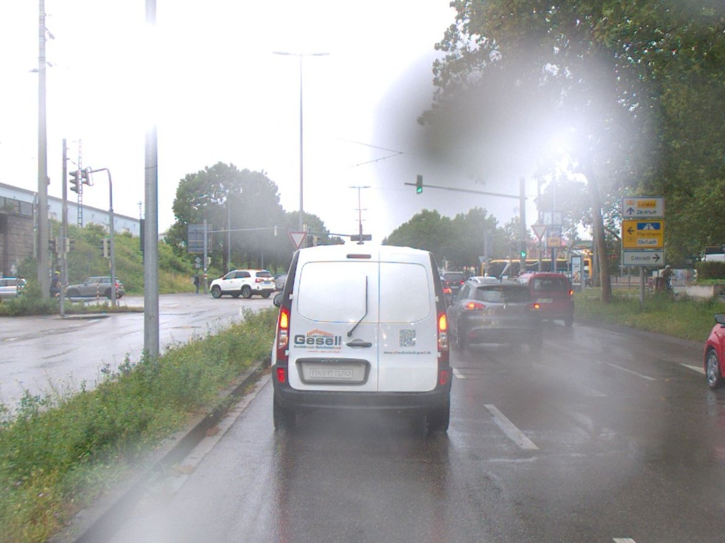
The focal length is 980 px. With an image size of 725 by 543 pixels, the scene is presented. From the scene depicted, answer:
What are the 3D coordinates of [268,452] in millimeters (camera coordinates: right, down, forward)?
(-812, 1493, 8480)

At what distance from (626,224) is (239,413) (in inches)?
993

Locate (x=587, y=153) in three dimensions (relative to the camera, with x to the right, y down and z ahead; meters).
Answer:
(8.69, -4.36, 37.63)

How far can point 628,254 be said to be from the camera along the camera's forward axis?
1314 inches

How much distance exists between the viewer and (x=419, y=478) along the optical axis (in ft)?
28.7

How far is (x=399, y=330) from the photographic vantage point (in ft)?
29.0

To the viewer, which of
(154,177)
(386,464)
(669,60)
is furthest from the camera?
(669,60)

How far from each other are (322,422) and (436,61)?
31.4 metres

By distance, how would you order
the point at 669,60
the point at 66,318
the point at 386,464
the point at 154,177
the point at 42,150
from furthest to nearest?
the point at 42,150
the point at 66,318
the point at 669,60
the point at 154,177
the point at 386,464

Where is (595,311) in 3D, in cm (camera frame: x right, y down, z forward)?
(810, 131, 3377)

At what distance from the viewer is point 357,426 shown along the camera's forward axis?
8.79 m

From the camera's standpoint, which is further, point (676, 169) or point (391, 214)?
point (676, 169)

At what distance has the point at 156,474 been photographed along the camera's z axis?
22.1 ft

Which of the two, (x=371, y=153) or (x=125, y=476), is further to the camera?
(x=371, y=153)

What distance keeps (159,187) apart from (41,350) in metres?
12.5

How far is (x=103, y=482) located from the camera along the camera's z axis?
599 centimetres

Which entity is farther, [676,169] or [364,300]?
[676,169]

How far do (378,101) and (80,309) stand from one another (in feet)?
120

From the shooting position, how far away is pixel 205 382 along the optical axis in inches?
396

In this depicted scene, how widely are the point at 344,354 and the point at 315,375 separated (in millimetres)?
313

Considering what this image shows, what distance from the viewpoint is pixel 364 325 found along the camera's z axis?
8835 millimetres

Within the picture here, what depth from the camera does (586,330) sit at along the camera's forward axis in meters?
33.8

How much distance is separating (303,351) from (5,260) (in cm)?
7208
